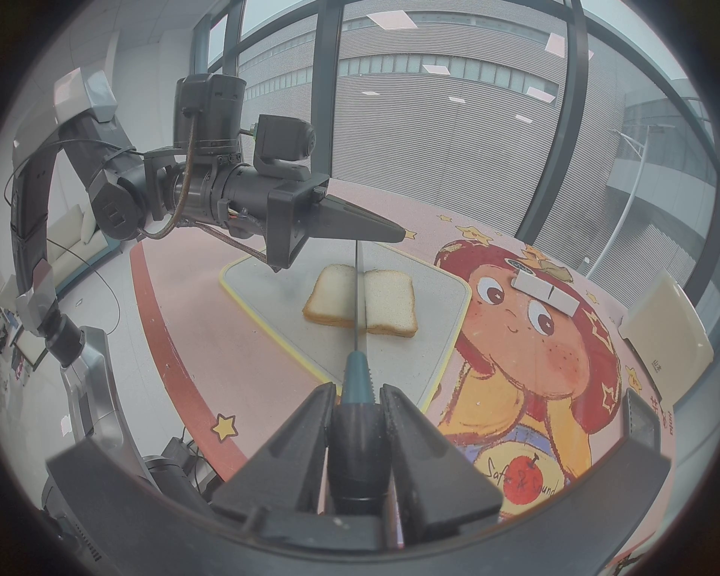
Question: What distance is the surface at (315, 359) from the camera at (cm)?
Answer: 14.4 cm

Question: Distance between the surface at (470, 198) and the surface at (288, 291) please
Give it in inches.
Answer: 47.8 in

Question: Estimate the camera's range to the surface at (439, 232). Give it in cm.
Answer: 34.4 cm

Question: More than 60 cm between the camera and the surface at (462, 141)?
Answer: Yes

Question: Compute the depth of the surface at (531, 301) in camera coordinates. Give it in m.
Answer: 0.219 m

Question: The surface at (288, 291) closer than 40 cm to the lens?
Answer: Yes

